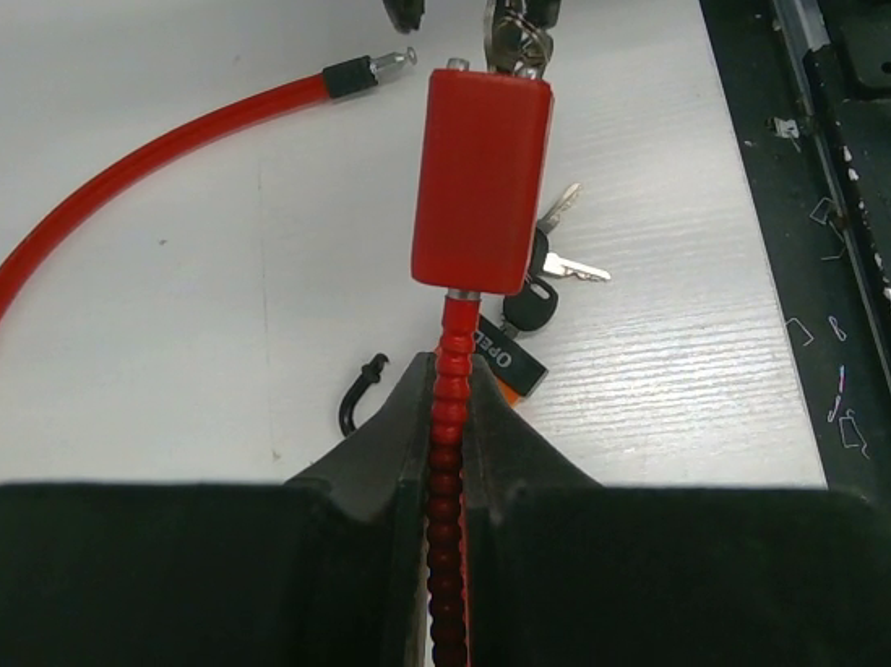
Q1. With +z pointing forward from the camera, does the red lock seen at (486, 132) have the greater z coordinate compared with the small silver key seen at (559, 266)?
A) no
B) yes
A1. A)

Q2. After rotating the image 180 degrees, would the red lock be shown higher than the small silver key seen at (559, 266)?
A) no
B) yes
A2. A)

